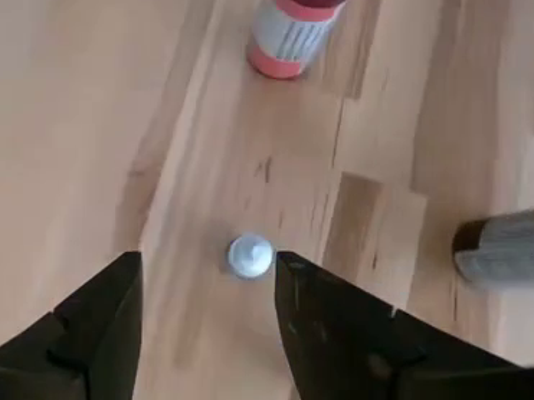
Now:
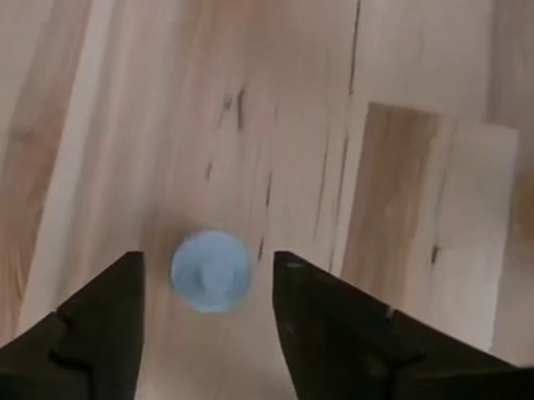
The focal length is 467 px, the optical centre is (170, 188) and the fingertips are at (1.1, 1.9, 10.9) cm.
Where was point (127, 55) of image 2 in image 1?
[203, 132]
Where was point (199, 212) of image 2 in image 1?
[240, 226]
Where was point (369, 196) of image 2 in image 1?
[339, 226]
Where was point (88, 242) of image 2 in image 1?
[174, 238]
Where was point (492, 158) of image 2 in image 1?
[412, 211]
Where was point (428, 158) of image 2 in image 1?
[374, 207]
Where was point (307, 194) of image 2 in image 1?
[304, 222]
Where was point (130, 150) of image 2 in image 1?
[201, 188]
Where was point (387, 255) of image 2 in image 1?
[348, 261]
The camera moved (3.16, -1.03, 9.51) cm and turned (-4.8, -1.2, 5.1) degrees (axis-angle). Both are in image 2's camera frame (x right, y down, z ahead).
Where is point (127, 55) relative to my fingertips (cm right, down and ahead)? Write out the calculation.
Match in image 1: (203, 132)
Lens distortion: small
Without the rotation = (203, 132) rotated by (4.8, 1.2, -5.1) degrees = (206, 89)
Shift in x = 206 − 127 = 79 px
Pixels from centre = 206 − 170 = 36 px
Depth = (focal length × move right − pixels from centre × move ahead) / shift = (467 × 3.16 − 36 × 9.51) / 79 = (1475.72 − 342.36) / 79 = 1133.36 / 79 = 14.3 cm
Right of the camera = (x − centre x) × depth / focal length = (127 − 170) × 14.3 / 467 = -1.3 cm
Down from the camera = (y − centre y) × depth / focal length = (55 − 188) × 14.3 / 467 = -4.1 cm
Offset = (right, down, depth) − fingertips = (-1.3, -4.1, 14.3) − (1.1, 1.9, 10.9) = (-2.4, -6.0, 3.4) cm
Between the fingers? no
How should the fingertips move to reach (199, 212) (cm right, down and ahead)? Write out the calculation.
Match in image 1: (240, 226)
Lens distortion: small
Without the rotation = (240, 226) rotated by (4.8, 1.2, -5.1) degrees = (251, 180)
Shift in x = 251 − 199 = 52 px
Pixels from centre = 251 − 170 = 81 px
Depth = (focal length × move right − pixels from centre × move ahead) / shift = (467 × 3.16 − 81 × 9.51) / 52 = (1475.72 − 770.31) / 52 = 705.41 / 52 = 13.6 cm
Right of the camera = (x − centre x) × depth / focal length = (199 − 170) × 13.6 / 467 = 0.8 cm
Down from the camera = (y − centre y) × depth / focal length = (212 − 188) × 13.6 / 467 = 0.7 cm
Offset = (right, down, depth) − fingertips = (0.8, 0.7, 13.6) − (1.1, 1.9, 10.9) = (-0.3, -1.2, 2.7) cm
Between the fingers? no
